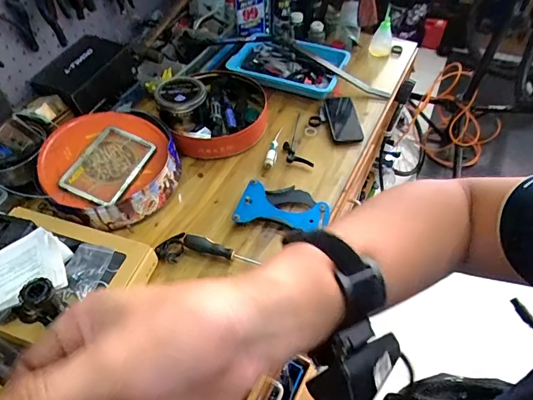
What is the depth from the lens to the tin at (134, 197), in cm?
84.1
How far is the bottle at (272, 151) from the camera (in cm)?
94.7
